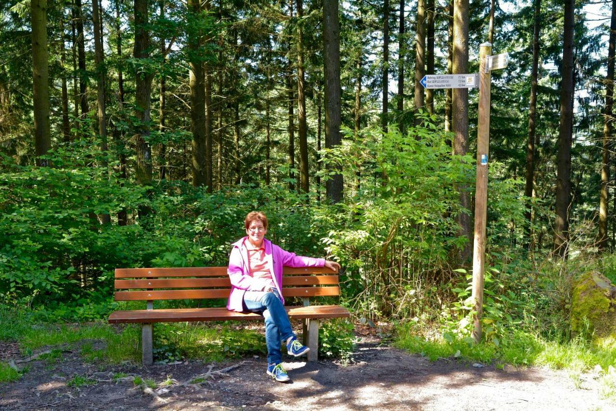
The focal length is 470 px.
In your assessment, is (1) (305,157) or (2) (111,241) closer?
(2) (111,241)

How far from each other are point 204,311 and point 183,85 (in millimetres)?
12570

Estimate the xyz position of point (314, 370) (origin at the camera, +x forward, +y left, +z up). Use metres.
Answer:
(4.38, -0.06, -1.55)

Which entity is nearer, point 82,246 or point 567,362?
point 567,362

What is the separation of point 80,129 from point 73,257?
229 centimetres

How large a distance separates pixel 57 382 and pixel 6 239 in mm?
3282

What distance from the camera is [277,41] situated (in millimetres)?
16734

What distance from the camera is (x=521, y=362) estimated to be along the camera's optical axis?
458cm

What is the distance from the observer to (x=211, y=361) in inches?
175

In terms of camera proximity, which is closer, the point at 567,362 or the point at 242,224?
the point at 567,362

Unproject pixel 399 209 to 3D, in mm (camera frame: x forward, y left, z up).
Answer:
(5516, -1079, -51)

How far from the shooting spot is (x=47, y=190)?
7039 millimetres

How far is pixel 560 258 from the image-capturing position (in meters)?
6.01

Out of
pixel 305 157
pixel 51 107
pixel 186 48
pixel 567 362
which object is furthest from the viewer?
pixel 51 107

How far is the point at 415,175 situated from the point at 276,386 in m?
3.04

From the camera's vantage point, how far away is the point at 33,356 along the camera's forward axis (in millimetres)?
4438

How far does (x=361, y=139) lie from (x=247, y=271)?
7.95ft

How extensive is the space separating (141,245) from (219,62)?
394 inches

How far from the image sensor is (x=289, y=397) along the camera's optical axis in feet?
12.3

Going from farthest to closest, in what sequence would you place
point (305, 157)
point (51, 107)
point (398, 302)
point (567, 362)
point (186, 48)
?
point (51, 107) → point (305, 157) → point (186, 48) → point (398, 302) → point (567, 362)

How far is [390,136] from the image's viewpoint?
5734 mm

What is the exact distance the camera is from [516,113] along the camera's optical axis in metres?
22.4

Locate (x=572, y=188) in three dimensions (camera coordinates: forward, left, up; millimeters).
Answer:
(20203, -11462, 751)
